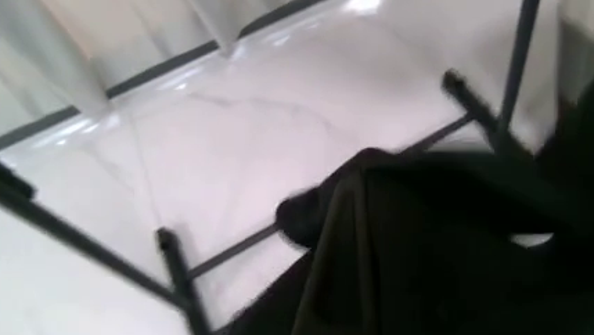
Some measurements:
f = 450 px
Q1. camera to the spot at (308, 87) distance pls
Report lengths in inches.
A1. approximately 44.2 inches

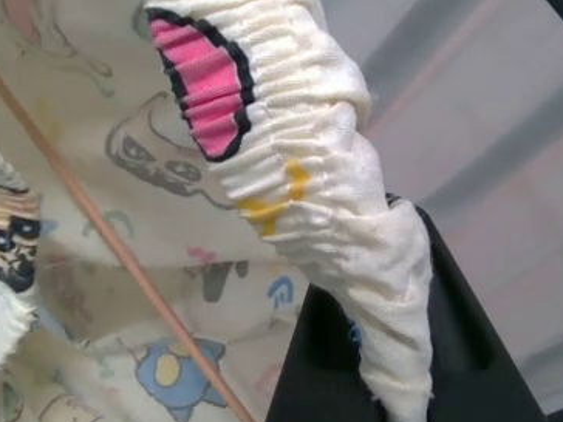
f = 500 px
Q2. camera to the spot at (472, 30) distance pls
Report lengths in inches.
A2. approximately 47.9 inches

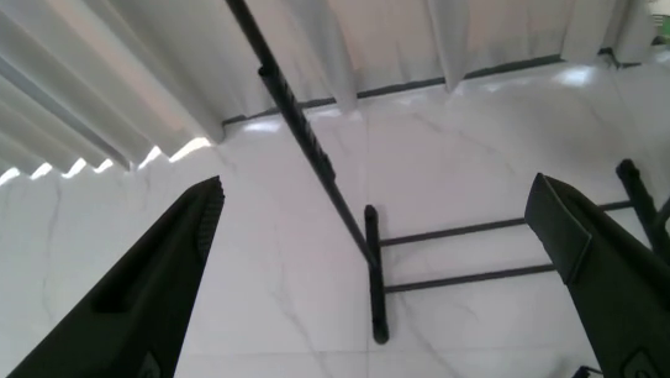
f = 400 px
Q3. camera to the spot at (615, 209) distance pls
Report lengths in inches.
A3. approximately 40.4 inches

